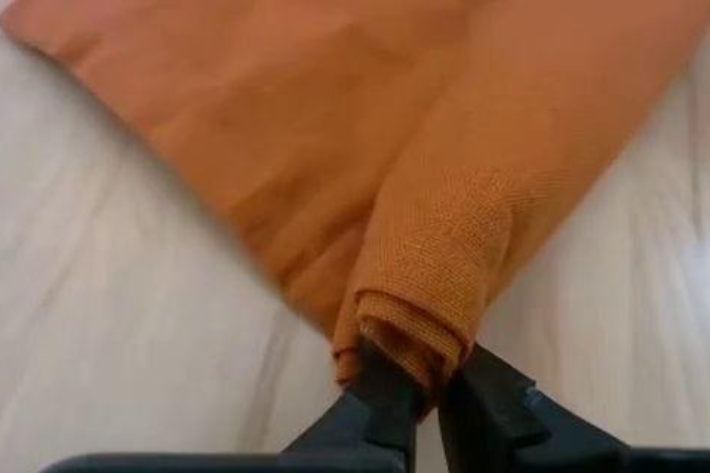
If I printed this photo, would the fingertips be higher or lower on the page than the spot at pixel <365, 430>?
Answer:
The fingertips are higher in the photo.
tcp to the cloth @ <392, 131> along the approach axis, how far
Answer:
4.1 centimeters from the fingertips.
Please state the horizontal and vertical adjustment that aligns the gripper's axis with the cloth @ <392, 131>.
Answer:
Go 0.5 centimeters to the left and 4.7 centimeters up.
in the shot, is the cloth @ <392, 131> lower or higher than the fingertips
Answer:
The cloth @ <392, 131> is higher in the shot.
